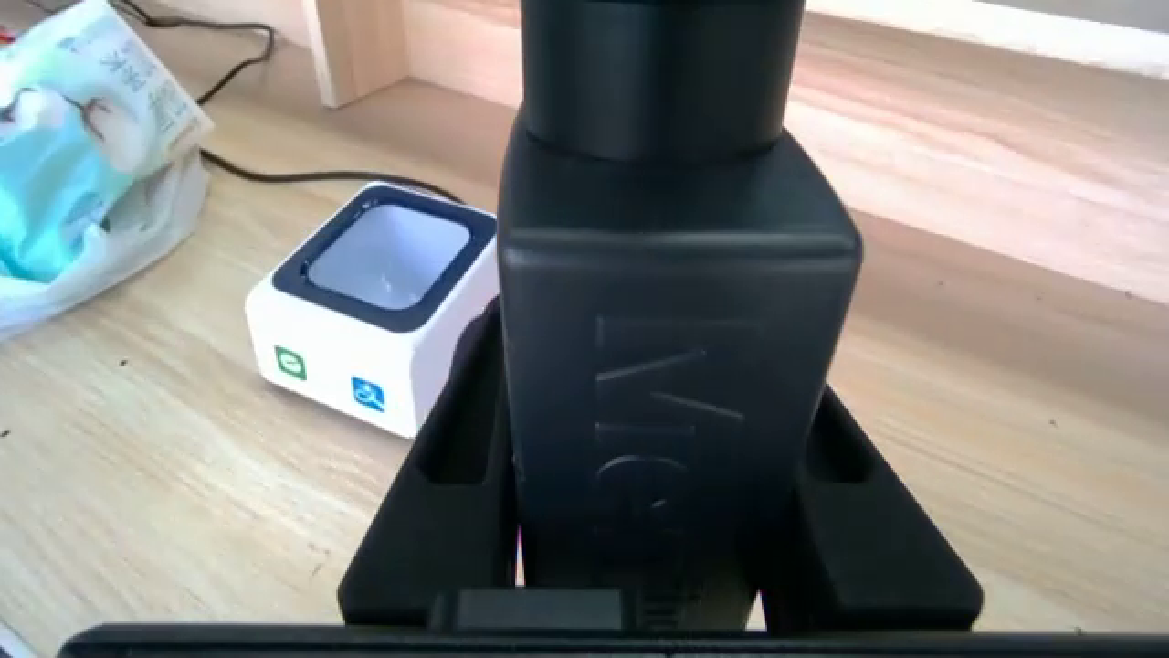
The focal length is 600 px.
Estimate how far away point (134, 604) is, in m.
0.223
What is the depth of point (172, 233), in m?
0.383
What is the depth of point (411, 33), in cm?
59.8
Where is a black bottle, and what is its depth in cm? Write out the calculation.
Position in the image: (680, 240)
Endpoints: (505, 314), (844, 314)
Span in the image = 844 - 505 = 339 px
Physical span ~ 3.5 cm
Depth = focal length * physical span / span in the image = 600 * 3.5 / 339 = 6.2 cm
